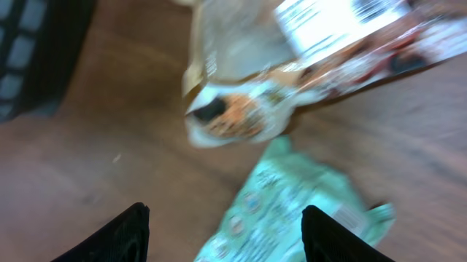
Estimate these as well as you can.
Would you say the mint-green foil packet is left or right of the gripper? right
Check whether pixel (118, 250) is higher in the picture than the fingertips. no
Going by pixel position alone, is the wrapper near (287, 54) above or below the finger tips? above
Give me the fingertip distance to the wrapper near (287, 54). roughly 8.9 cm
